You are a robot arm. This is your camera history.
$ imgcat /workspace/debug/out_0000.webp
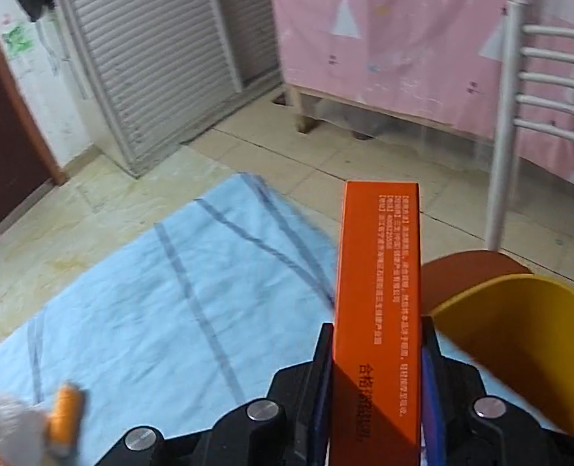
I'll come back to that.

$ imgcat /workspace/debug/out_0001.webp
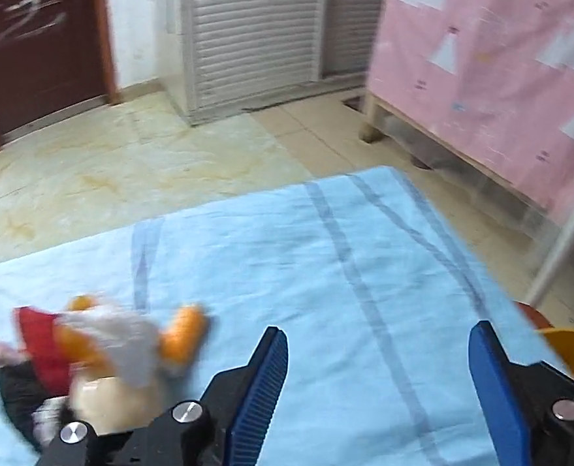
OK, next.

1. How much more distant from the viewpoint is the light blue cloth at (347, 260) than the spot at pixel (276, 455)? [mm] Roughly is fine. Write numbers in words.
one hundred seven millimetres
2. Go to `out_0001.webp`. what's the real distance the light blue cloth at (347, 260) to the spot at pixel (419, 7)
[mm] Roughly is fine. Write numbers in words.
one thousand four hundred four millimetres
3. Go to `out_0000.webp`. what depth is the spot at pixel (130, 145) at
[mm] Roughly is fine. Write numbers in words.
one thousand eight hundred sixty-six millimetres
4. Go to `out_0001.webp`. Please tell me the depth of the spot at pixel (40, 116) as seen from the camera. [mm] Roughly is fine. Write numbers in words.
two thousand thirty-four millimetres
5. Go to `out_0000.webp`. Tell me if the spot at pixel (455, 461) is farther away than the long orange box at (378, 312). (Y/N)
N
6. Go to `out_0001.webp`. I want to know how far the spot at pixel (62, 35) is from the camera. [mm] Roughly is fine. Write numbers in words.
one thousand eight hundred fourteen millimetres
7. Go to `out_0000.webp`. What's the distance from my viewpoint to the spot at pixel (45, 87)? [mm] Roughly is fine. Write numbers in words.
one thousand nine hundred twelve millimetres
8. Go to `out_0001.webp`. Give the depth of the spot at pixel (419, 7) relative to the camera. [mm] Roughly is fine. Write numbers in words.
one thousand three hundred eleven millimetres
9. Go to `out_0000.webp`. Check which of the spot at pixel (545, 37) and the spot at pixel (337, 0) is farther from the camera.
the spot at pixel (337, 0)
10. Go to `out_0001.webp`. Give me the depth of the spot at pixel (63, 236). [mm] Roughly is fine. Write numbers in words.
one thousand four hundred twenty-seven millimetres
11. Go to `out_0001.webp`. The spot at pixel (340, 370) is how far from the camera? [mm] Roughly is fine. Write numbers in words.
two hundred forty-nine millimetres
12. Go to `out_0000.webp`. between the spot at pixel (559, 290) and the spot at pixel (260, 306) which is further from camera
the spot at pixel (559, 290)
